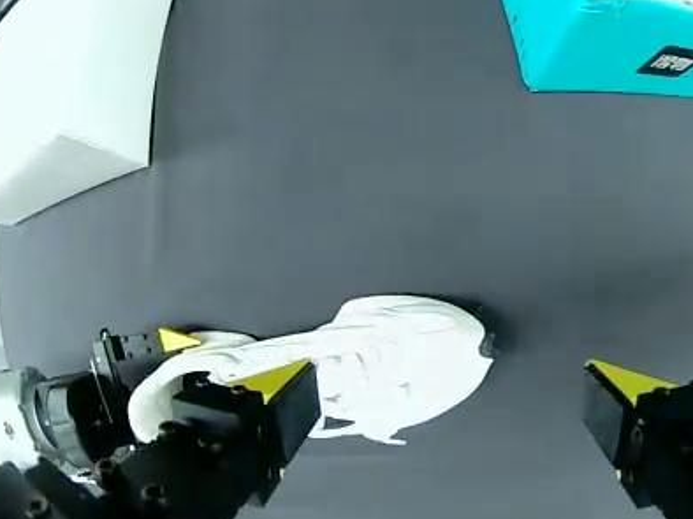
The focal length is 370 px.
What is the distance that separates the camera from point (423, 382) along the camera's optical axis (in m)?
0.246

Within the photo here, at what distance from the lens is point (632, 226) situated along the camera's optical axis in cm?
26.5

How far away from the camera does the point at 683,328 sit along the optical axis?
252 millimetres

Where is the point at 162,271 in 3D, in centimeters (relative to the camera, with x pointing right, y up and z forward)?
(-19.4, -1.5, 35.1)

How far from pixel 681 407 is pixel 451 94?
1.008ft

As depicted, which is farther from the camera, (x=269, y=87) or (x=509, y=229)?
(x=269, y=87)

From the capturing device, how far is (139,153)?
1.114 ft

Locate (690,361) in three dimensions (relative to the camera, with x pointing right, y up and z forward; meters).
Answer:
(0.343, -0.120, 0.249)

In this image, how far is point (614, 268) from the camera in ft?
0.882

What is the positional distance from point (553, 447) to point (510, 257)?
0.632ft

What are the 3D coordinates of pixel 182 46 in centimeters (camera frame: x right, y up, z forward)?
(-21.2, 23.4, 35.3)

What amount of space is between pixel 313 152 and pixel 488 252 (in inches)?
6.91

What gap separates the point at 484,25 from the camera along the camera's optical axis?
291mm

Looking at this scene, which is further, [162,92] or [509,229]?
[162,92]

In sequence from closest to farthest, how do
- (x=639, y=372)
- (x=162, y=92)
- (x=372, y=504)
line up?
(x=639, y=372)
(x=372, y=504)
(x=162, y=92)

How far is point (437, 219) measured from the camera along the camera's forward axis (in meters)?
0.300

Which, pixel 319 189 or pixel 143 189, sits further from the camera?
pixel 143 189

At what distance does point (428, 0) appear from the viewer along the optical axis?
301 mm

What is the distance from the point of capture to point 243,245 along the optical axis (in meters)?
0.332

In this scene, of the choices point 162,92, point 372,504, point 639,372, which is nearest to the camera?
point 639,372

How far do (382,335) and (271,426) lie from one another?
0.541ft

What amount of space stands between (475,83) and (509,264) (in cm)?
16.8
